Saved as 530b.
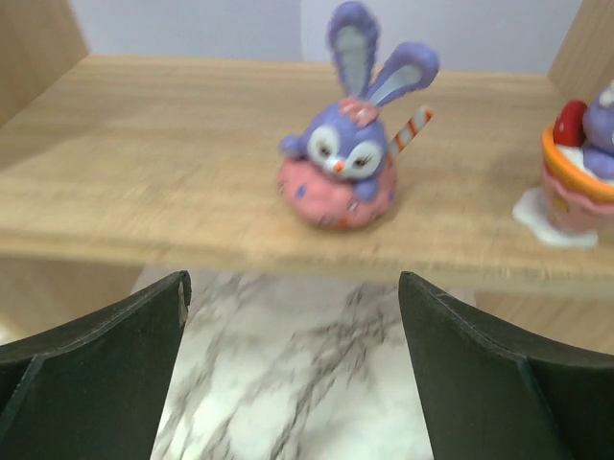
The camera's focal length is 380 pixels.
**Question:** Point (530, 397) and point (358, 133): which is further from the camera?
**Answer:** point (358, 133)

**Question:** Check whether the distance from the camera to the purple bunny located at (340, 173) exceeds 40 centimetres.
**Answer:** No

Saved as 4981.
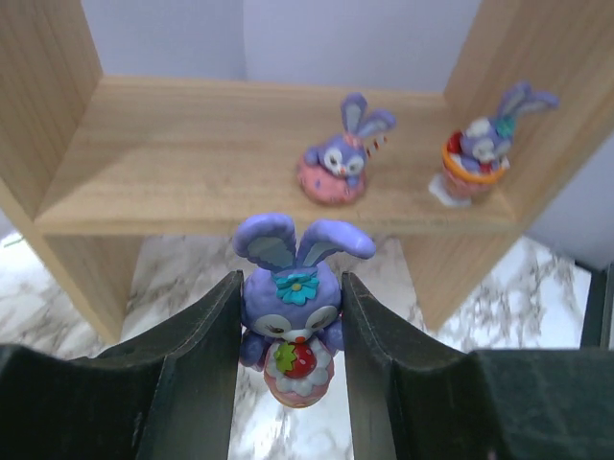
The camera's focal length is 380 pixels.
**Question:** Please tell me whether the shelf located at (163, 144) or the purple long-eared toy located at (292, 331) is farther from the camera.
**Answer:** shelf

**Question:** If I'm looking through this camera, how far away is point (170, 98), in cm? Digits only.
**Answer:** 36.9

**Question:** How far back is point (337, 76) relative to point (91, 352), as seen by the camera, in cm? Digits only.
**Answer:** 25.6

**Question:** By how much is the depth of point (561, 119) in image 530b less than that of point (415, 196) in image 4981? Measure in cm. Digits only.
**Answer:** 17.6

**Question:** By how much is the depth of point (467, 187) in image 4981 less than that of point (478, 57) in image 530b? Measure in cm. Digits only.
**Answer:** 17.5

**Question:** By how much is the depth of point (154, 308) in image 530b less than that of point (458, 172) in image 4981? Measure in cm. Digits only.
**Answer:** 16.5

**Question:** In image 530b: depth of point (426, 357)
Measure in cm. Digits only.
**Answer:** 11.6

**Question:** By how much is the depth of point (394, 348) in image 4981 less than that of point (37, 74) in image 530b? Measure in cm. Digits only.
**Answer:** 18.6

